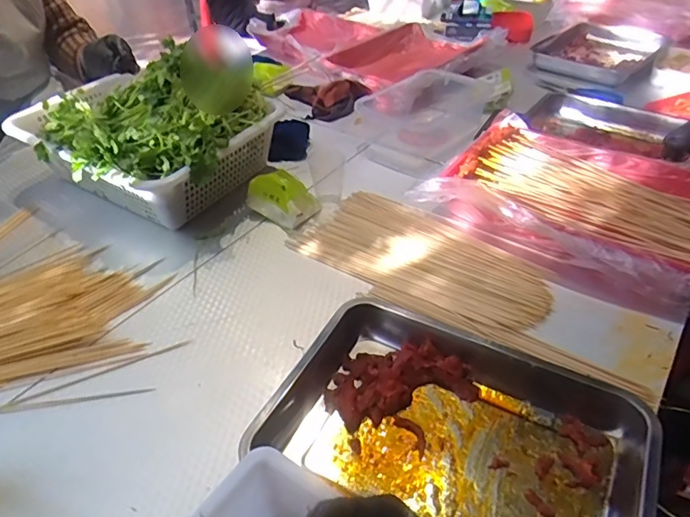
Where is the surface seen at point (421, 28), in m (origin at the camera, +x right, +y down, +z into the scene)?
(0.209, -0.631, 1.364)

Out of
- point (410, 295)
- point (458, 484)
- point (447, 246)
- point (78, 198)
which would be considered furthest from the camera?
point (78, 198)

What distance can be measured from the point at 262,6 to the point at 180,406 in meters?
1.453

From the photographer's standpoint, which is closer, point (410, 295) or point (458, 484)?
point (458, 484)

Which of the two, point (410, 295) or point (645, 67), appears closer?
point (410, 295)

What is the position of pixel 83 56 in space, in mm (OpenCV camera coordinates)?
(-532, -411, 988)

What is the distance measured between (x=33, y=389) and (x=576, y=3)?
1.595 m

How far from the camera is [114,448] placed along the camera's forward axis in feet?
1.711

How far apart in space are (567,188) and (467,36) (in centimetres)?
72.5

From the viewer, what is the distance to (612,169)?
2.716ft

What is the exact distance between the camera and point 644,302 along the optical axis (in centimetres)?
65.8

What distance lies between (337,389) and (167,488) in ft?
0.669

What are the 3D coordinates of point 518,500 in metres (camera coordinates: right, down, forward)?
(0.166, 0.233, 0.482)

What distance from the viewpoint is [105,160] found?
2.358ft

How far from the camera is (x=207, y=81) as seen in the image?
2.732 ft

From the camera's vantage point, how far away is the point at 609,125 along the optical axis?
102.3 centimetres

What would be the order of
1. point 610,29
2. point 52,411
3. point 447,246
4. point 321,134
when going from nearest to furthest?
1. point 52,411
2. point 447,246
3. point 321,134
4. point 610,29

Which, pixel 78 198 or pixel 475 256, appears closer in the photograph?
pixel 475 256

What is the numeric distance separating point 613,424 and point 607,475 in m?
0.050

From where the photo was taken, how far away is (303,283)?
28.38 inches

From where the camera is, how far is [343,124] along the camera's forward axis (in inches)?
42.12

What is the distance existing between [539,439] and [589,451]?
0.048 m

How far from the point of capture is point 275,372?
23.35 inches
